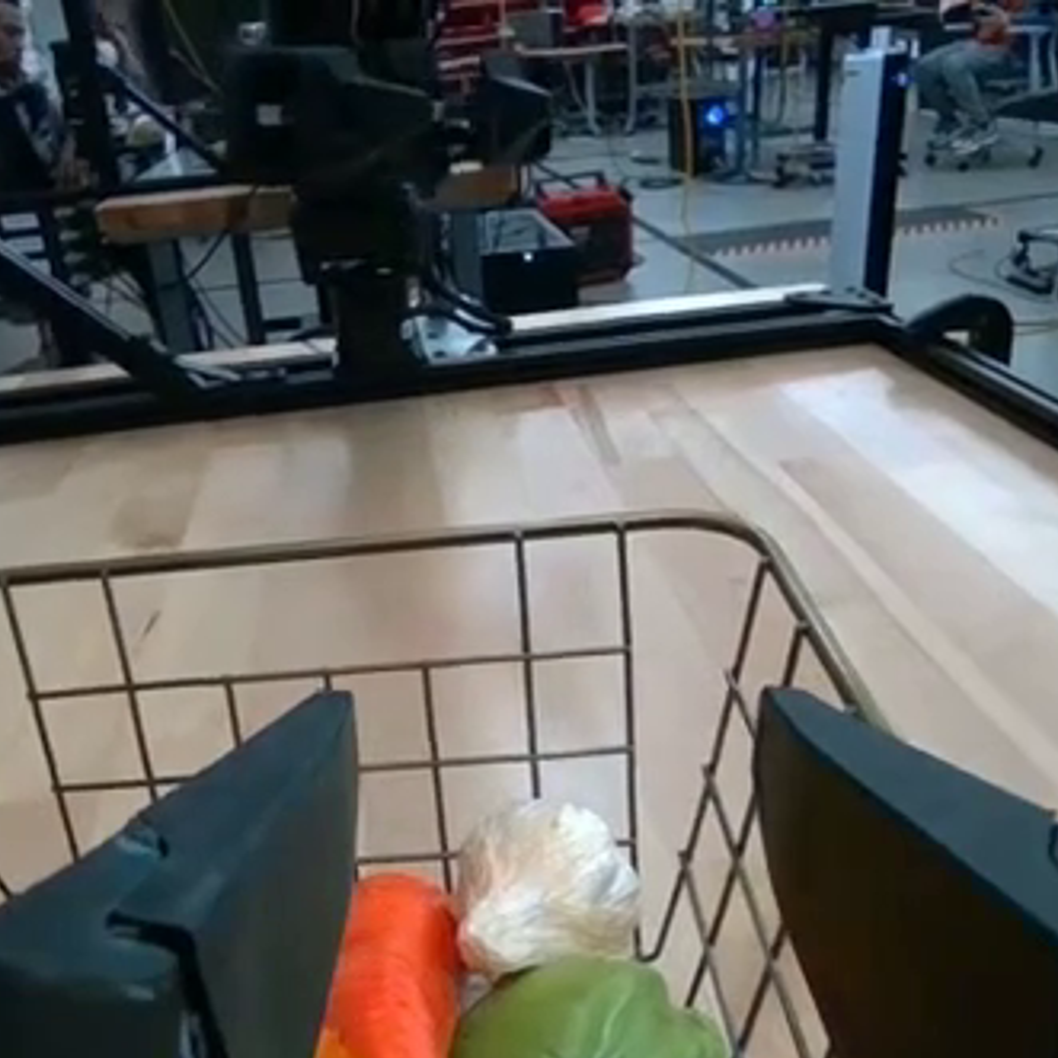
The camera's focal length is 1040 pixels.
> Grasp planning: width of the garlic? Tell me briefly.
Roughly 3.6 cm.
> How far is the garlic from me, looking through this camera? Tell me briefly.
19.7 cm from the camera.
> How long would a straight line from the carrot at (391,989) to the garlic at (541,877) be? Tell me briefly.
Around 3.7 cm.
